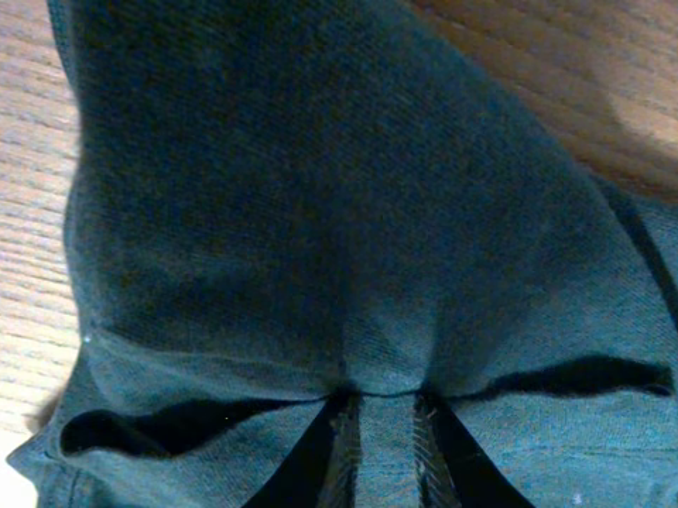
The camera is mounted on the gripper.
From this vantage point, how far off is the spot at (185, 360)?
Depth: 9.1 cm.
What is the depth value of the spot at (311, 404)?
I'd estimate 10.1 cm.
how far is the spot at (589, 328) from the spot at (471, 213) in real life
The distance is about 3.6 cm.
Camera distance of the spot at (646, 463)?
It's 10.7 cm away.
